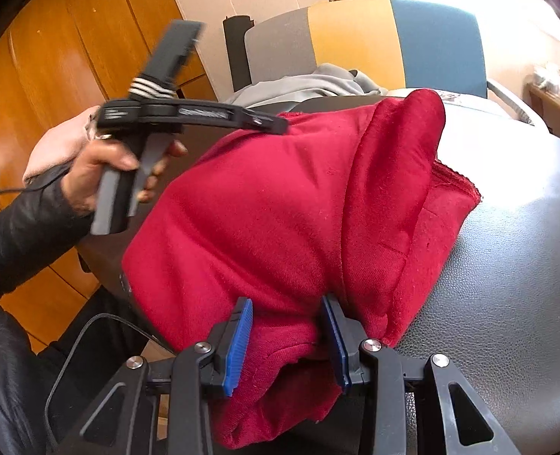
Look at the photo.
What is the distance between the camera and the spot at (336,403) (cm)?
approx. 10.4 cm
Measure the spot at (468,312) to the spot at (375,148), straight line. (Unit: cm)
approx. 12.3 cm
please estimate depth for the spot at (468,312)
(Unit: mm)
approx. 107 mm
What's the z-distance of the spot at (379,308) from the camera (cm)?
approx. 10.1 cm
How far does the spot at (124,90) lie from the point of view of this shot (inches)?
approx. 36.2 in
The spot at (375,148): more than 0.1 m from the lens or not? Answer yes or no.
yes
